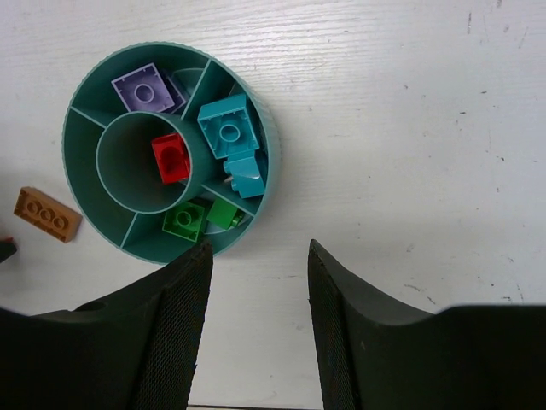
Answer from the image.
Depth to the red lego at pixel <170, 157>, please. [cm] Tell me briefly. Close to 22 centimetres.
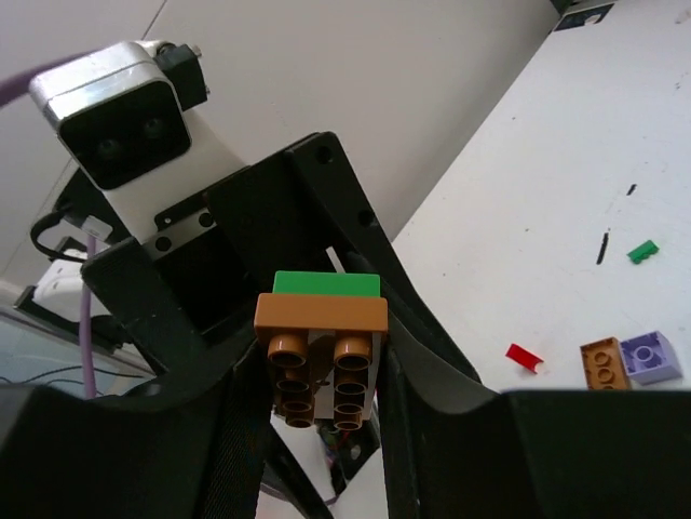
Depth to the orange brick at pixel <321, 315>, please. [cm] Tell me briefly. Close to 11 centimetres.
